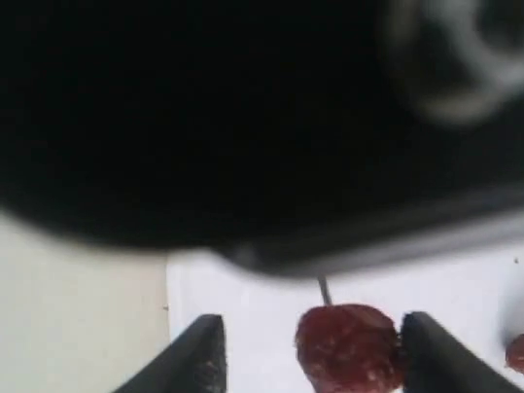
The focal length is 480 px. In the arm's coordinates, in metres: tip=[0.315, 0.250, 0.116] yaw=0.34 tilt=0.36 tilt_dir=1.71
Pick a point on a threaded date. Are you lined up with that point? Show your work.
Threaded date: at (349, 352)
Spot straight below the gripper: (313, 343)
Error right in the picture ≈ 0.009 m
Error up in the picture ≈ -0.001 m
Picture right, in the arm's axes = (cos(yaw), sin(yaw)) = (cos(0.34), sin(0.34)) = (0.943, 0.333)
Picture up, in the arm's axes = (-sin(yaw), cos(yaw)) = (-0.333, 0.943)
Move = error right × picture right + error up × picture up = 0.009 × (0.943, 0.333) + (-0.001) × (-0.333, 0.943) = (0.009, 0.002) m
Goal = tip + move = (0.315, 0.250) + (0.009, 0.002) = (0.324, 0.252) m
Distance to move = √(0.009² + 0.002²) = 0.009 m
Lined up (within 0.02 m)? 0.009 < 0.02, so yes
